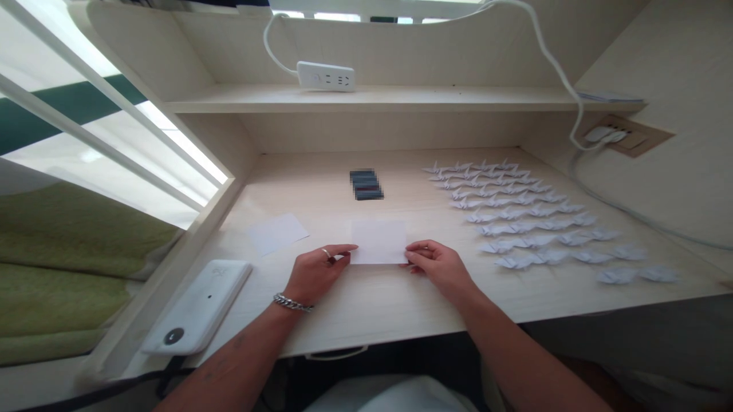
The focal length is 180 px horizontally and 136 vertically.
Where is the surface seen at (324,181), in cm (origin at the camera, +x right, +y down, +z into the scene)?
(-14.3, -9.6, 51.9)

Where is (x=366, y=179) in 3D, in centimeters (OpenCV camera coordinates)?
(-2.1, -10.5, 50.9)

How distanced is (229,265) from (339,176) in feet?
1.261

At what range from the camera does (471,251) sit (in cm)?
36.1

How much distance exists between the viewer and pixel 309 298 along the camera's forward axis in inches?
9.70

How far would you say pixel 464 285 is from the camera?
24.9 centimetres

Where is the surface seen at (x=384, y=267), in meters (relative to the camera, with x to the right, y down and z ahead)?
(0.019, 0.139, 0.311)

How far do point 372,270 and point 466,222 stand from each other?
0.861 feet

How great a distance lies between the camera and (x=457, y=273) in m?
0.256

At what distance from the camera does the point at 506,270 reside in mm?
334

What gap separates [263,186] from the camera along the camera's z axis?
1.609ft

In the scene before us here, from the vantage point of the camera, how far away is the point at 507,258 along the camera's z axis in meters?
0.340

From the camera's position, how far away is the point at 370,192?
1.567 feet

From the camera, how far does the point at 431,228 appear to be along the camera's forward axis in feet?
1.334
